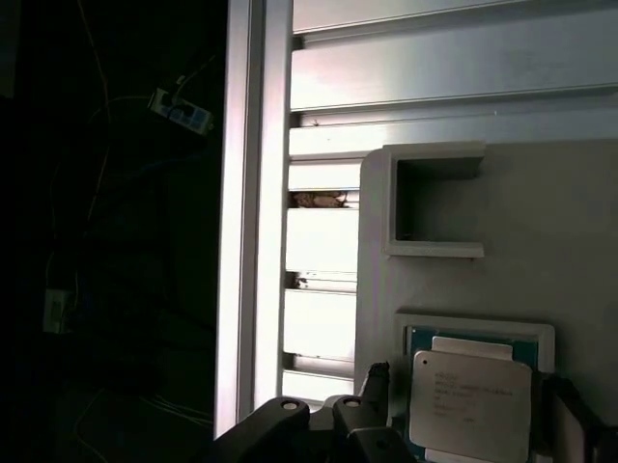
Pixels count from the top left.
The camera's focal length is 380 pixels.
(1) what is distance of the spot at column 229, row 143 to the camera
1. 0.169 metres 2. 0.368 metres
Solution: 1.
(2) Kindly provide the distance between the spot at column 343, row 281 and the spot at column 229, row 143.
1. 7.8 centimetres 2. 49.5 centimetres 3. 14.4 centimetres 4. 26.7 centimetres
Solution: 1.
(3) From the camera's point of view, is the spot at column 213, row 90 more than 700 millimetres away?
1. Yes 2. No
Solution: 1.
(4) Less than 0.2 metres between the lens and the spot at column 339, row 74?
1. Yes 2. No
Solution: 1.
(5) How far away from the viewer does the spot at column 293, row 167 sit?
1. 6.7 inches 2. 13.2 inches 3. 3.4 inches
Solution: 1.
